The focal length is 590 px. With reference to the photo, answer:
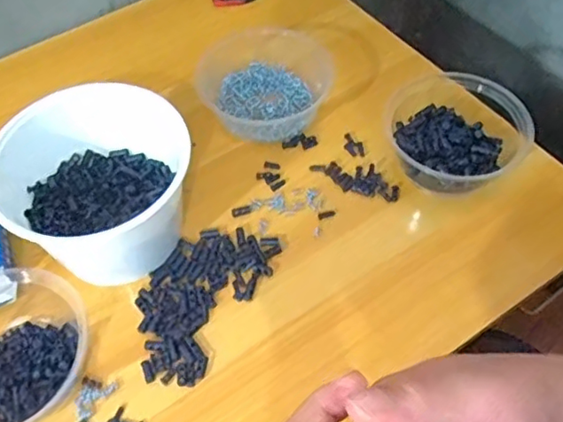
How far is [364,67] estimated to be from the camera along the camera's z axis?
680mm

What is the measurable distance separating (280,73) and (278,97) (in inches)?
1.22

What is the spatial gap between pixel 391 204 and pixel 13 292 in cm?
35.8

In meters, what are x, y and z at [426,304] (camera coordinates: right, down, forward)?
(0.127, 0.082, 0.524)

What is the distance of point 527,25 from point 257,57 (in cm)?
48.2

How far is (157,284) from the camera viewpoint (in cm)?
53.5

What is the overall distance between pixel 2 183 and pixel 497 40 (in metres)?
0.794

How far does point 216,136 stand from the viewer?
25.17 inches

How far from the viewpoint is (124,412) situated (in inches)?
18.61

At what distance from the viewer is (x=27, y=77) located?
0.738 meters

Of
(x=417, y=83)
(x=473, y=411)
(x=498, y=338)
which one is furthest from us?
(x=417, y=83)

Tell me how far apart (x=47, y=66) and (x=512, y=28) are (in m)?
0.690

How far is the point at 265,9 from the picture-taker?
0.773m

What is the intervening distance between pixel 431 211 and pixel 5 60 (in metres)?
0.537

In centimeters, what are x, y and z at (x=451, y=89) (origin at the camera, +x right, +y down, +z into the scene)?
(18.1, -13.0, 63.6)

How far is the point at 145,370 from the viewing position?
0.491 meters

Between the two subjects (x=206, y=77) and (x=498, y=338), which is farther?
(x=206, y=77)

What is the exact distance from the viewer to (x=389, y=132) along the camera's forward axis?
0.567m

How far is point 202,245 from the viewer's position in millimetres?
554

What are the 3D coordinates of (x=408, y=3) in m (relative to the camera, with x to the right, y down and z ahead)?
(0.217, -0.355, 1.023)

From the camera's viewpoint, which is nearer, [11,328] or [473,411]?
[473,411]

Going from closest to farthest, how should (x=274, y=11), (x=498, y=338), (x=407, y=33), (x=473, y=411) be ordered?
(x=473, y=411) < (x=498, y=338) < (x=274, y=11) < (x=407, y=33)
